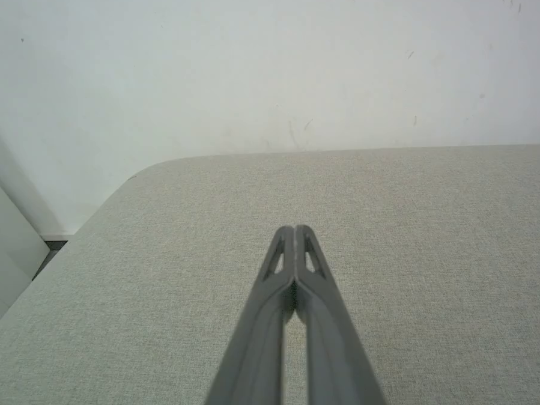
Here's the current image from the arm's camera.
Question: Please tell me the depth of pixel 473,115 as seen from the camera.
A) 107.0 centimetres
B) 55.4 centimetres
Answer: B

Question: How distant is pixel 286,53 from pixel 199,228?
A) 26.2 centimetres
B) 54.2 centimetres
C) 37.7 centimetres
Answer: C

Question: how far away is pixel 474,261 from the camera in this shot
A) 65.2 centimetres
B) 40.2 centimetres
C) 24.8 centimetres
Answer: C

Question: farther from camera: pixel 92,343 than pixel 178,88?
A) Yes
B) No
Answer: B

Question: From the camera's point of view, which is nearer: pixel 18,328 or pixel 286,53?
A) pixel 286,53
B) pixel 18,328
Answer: B

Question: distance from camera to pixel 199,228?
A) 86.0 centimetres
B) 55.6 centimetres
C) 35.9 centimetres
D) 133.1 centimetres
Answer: C

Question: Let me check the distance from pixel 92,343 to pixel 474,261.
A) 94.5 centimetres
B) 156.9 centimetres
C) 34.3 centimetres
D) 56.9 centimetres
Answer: C

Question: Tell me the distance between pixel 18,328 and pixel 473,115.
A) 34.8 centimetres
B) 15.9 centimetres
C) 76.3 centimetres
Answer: C

